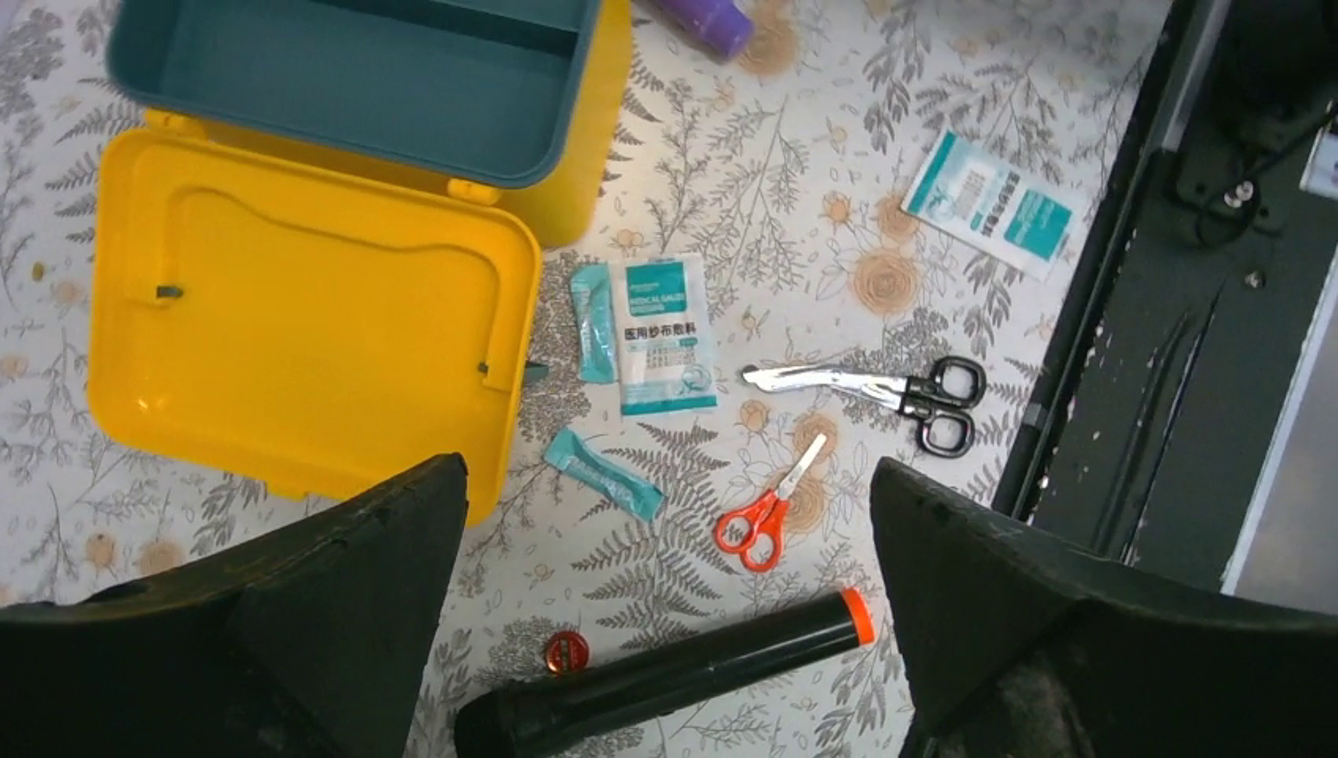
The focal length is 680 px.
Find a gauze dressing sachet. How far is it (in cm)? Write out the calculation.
Location: (666, 343)
Edge pixels: (657, 260), (671, 411)
Size in pixels = √((671 − 657)² + (411 − 260)²) = 152 px
True size ≈ 9.4 cm
Depth = focal length × true size ÷ size in pixels = 680 × 9.4 ÷ 152 = 42.1 cm
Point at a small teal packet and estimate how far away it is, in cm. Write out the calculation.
Location: (568, 457)
Edge pixels: (552, 441), (657, 511)
Size in pixels = √((657 − 552)² + (511 − 441)²) = 126 px
True size ≈ 7.7 cm
Depth = focal length × true size ÷ size in pixels = 680 × 7.7 ÷ 126 = 41.6 cm
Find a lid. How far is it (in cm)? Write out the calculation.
Location: (313, 292)
Edge pixels: (94, 279), (519, 382)
Size in pixels = √((519 − 94)² + (382 − 279)²) = 437 px
True size ≈ 21.6 cm
Depth = focal length × true size ÷ size in pixels = 680 × 21.6 ÷ 437 = 33.6 cm
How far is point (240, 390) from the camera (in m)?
0.35
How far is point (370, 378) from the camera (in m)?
0.35
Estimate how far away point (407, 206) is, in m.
0.32
